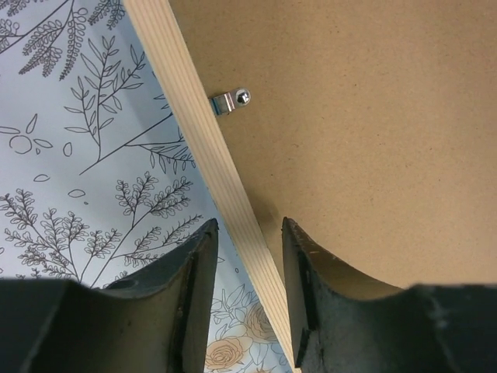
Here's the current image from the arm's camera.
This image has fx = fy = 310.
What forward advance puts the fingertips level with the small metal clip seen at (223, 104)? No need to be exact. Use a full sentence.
Only counting the approach direction, the small metal clip seen at (223, 104) is forward of the fingertip plane by 1 inch.
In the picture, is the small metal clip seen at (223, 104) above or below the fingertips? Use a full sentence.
The small metal clip seen at (223, 104) appears above the fingertips in the picture.
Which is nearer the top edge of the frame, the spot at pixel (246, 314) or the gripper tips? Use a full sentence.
The gripper tips are nearer the top of the frame than the spot at pixel (246, 314).
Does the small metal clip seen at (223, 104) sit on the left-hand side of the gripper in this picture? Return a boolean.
True
